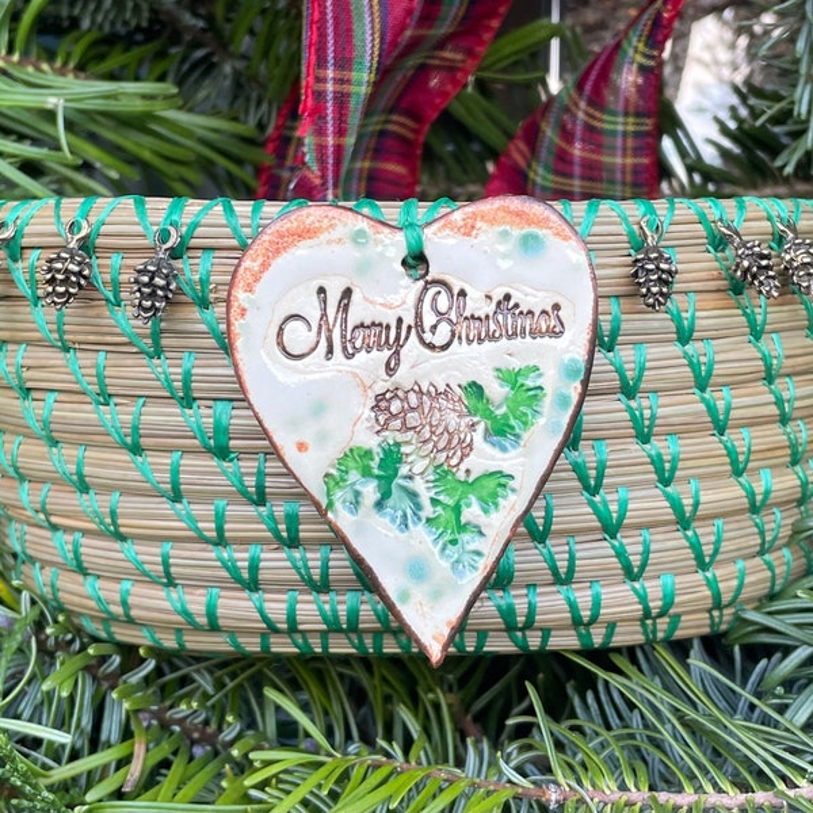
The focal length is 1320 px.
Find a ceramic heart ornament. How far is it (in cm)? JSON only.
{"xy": [419, 384], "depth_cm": 20.9}
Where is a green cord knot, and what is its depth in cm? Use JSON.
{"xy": [412, 241], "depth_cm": 20.8}
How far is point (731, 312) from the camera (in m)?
0.225
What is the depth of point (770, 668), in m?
0.237
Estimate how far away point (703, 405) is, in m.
0.225
